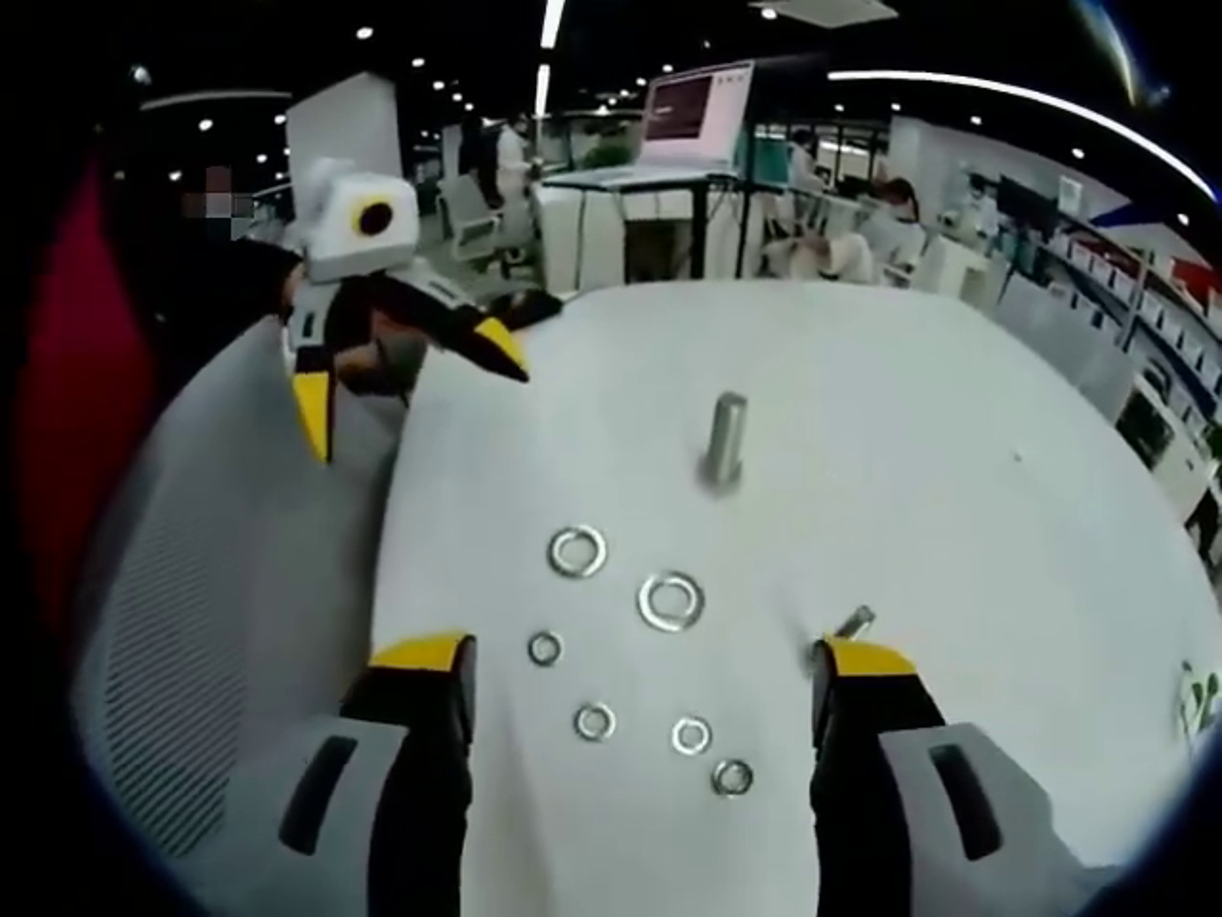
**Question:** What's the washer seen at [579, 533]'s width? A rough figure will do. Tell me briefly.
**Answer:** About 3 cm.

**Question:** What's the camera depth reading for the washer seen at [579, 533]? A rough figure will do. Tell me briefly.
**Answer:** 24 cm or so.

